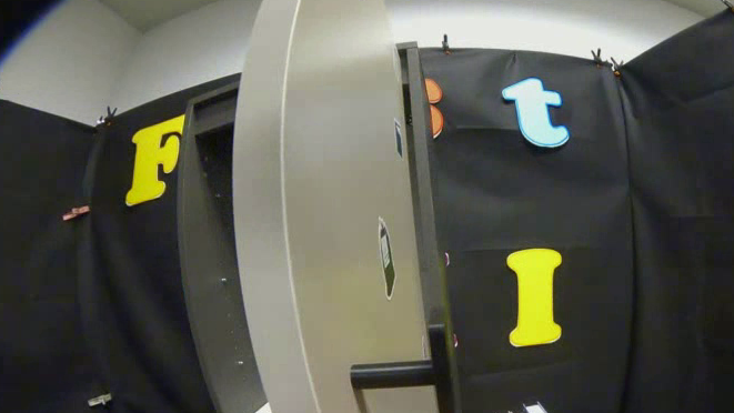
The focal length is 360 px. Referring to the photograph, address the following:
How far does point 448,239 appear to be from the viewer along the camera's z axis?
855 millimetres

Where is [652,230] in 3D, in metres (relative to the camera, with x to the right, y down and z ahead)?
(0.690, 0.027, 0.700)

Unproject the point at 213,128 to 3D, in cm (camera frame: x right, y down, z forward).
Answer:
(-24.1, -14.9, 52.3)

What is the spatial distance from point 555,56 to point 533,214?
1.936 feet

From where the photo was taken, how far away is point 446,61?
96.5 centimetres

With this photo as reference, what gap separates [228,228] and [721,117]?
1004mm

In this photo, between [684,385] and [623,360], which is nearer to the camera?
[684,385]

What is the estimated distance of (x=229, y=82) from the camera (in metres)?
1.076

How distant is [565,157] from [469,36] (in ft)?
1.744

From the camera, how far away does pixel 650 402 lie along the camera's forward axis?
57.6cm

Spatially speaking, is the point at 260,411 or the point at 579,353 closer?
the point at 260,411

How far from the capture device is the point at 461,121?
90.8 centimetres

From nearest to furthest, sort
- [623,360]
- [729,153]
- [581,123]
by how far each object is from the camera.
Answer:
[729,153], [623,360], [581,123]

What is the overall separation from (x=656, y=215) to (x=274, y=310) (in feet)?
3.054

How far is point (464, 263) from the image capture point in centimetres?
83.5

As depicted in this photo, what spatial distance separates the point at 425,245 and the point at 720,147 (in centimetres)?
71.0

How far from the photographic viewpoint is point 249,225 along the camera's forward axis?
0.367ft

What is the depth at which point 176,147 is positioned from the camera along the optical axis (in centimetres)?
103.7

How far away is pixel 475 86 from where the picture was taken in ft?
3.020

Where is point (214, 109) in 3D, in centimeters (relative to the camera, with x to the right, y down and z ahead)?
(-24.4, -18.6, 52.4)

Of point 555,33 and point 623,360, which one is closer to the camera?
point 623,360

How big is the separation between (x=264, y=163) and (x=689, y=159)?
895 millimetres

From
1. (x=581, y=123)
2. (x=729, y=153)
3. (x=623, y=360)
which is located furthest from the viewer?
(x=581, y=123)
